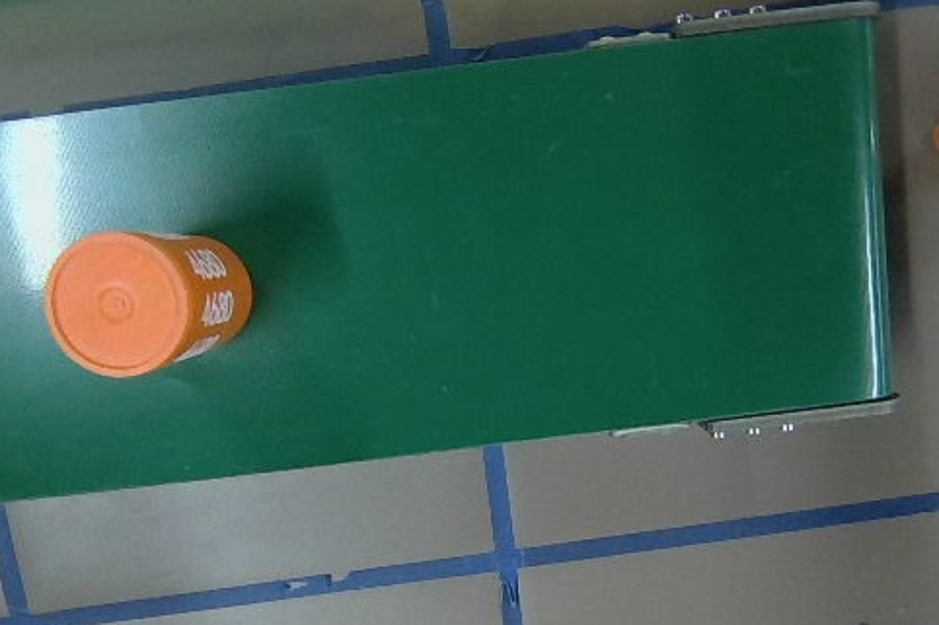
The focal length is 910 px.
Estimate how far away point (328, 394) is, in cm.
36.6
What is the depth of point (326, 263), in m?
0.359
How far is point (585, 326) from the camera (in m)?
0.363
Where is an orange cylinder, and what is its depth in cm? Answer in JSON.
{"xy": [139, 302], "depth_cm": 29.2}
